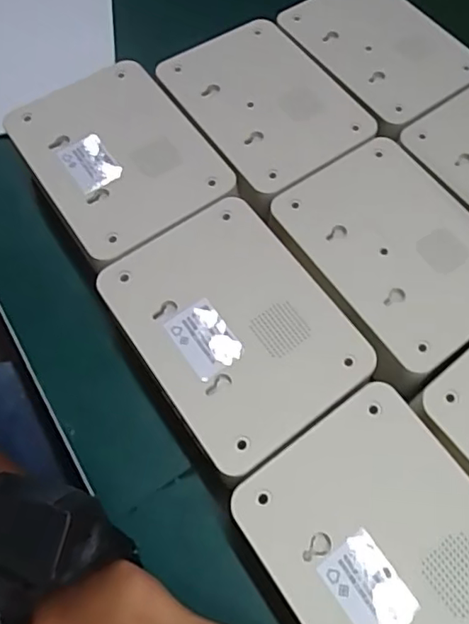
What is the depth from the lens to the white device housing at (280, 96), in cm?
37.5
